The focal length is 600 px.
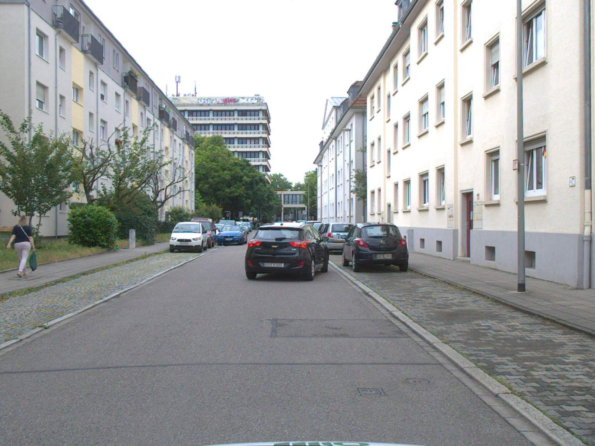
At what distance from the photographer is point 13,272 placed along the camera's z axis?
17310 mm

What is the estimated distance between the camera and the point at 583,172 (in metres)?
12.5

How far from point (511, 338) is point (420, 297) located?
4152 millimetres

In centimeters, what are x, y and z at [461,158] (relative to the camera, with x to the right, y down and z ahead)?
(569, -212, 2089)

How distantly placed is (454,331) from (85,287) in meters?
9.61

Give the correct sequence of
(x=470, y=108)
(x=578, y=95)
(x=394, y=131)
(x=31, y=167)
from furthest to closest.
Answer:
(x=394, y=131) → (x=31, y=167) → (x=470, y=108) → (x=578, y=95)

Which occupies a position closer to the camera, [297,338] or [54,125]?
[297,338]

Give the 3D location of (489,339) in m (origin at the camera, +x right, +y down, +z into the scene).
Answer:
(2.49, 1.44, 7.83)

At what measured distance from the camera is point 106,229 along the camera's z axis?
27542mm

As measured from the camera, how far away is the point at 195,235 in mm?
30698

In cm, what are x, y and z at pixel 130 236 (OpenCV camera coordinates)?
(-875, 66, 3135)

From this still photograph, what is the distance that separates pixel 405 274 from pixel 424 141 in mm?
9836

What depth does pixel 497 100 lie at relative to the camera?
1716cm

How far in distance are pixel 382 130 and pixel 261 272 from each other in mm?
22767

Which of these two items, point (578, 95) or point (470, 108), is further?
point (470, 108)

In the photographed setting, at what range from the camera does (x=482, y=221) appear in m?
18.4

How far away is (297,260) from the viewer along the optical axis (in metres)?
14.8

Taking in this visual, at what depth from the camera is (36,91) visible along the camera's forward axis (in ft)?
105

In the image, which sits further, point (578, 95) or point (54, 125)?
point (54, 125)

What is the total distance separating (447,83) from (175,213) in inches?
1735

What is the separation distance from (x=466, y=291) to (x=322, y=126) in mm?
67736

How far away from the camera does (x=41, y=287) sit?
1449 cm

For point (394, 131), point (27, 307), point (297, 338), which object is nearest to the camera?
point (297, 338)
